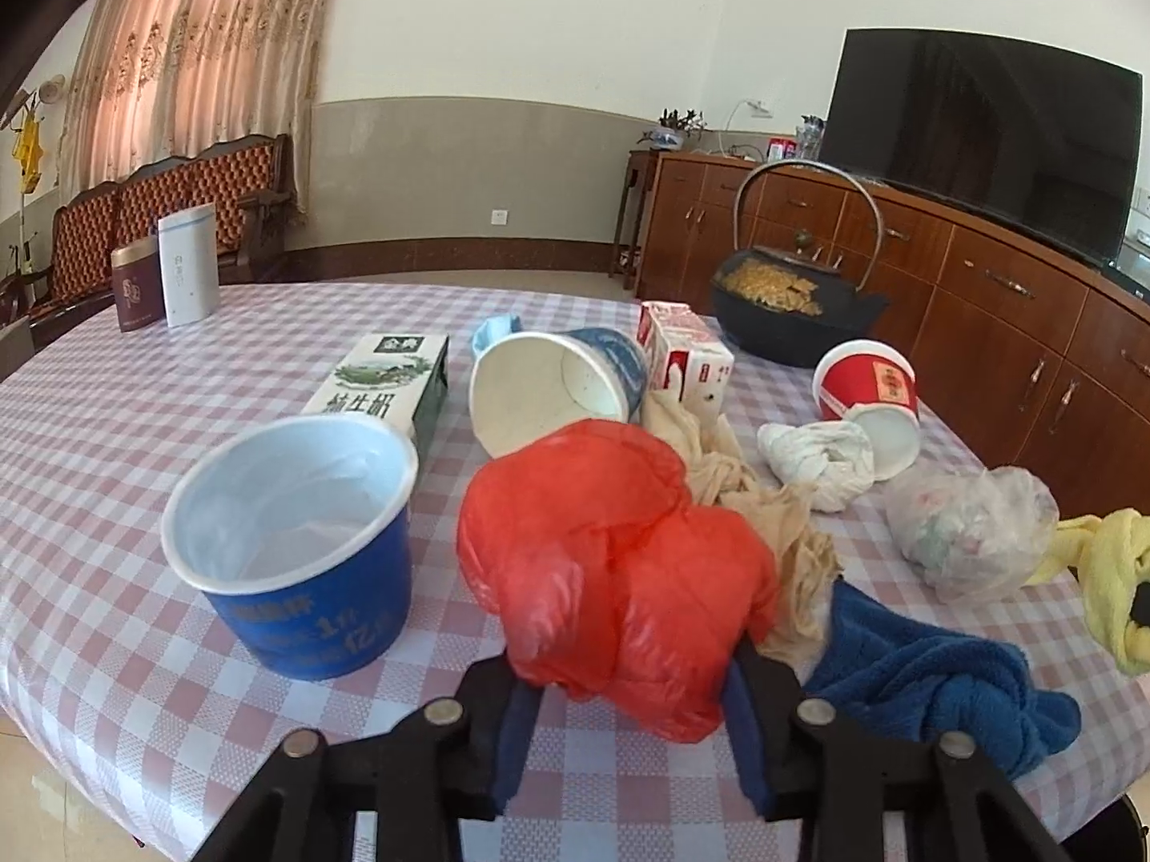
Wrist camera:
Prompt: If the robot grabbed at the view's centre and missed the black iron kettle at (781, 305), which way should the next attempt move, left or right?
a) right b) left
Response: a

Prompt: Which way, right or left, is the correct direction to pan the camera to centre the black iron kettle at (781, 305)?
a) right b) left
Response: a

